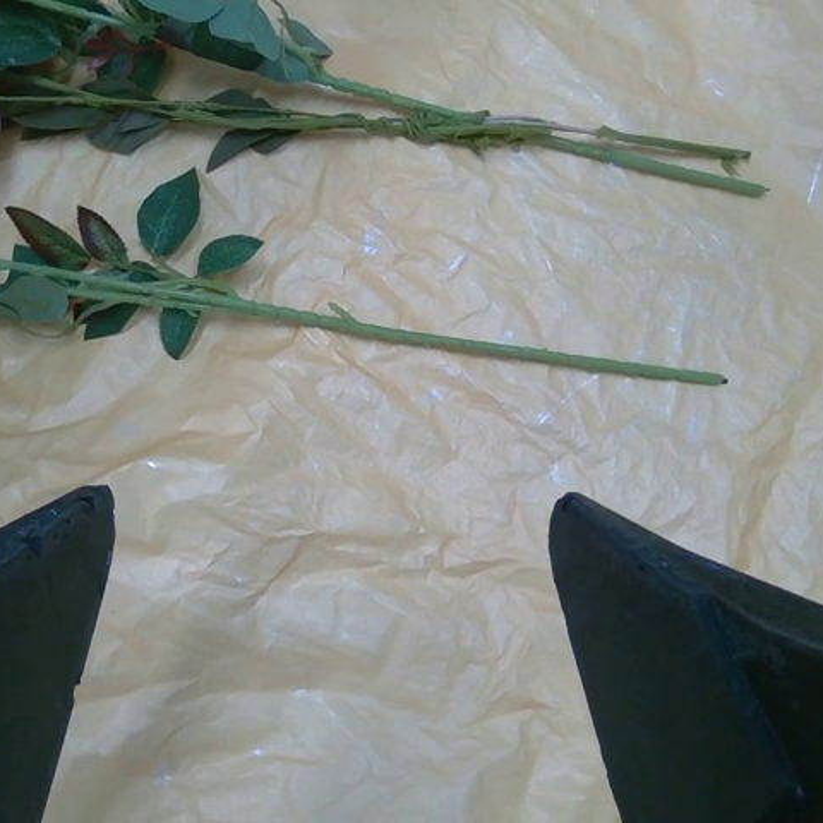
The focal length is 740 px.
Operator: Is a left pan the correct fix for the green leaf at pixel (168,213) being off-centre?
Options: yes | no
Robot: yes
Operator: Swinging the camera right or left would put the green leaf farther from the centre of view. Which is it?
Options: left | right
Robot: right
